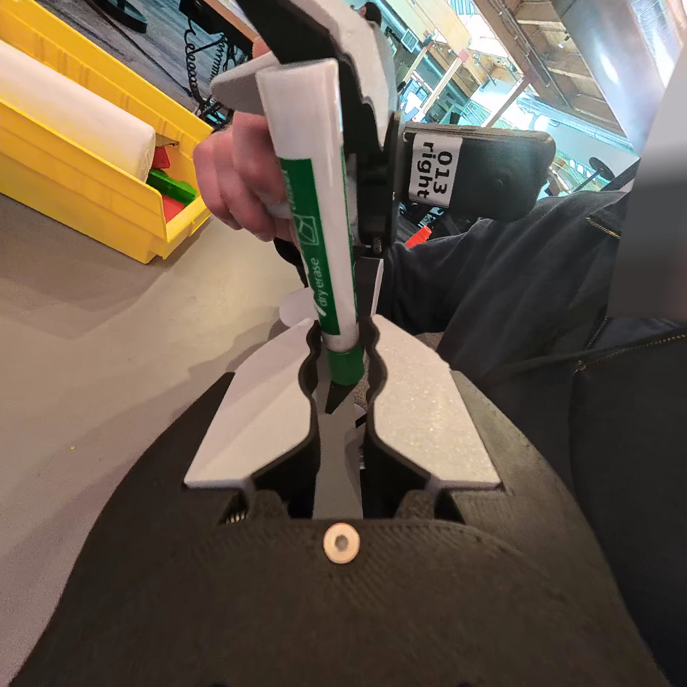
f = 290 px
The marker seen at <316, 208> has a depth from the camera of 8.1 cm.
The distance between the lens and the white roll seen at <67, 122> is 27.0 cm.
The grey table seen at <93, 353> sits 25.0 cm from the camera.
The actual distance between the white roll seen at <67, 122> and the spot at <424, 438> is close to 41.2 cm.
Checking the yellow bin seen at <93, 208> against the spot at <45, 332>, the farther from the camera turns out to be the yellow bin seen at <93, 208>.
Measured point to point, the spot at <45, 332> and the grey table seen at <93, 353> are 3.6 cm apart.
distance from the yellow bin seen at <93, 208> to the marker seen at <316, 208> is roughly 32.6 cm
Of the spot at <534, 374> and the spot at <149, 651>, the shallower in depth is the spot at <149, 651>.
